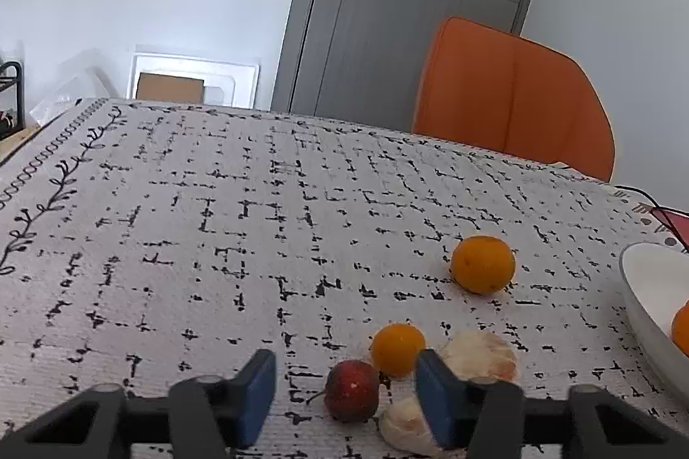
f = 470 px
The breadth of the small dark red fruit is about 2.1 centimetres.
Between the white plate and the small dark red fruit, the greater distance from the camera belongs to the white plate.
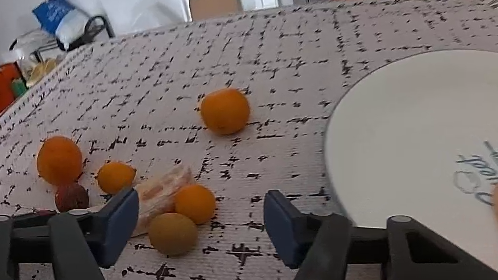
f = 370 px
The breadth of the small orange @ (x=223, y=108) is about 3.7 centimetres.
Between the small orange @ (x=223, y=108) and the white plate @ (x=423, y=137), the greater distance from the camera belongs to the small orange.
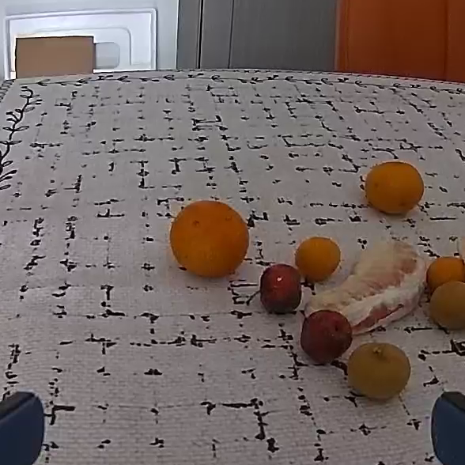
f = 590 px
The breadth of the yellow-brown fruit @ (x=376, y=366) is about 2.8 centimetres.
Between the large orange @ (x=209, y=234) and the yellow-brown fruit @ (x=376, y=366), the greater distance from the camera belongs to the large orange.
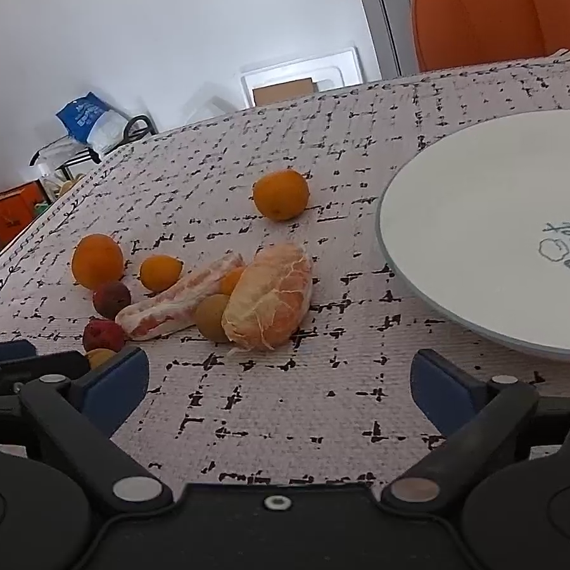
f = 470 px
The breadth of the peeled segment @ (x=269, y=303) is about 3.7 centimetres.
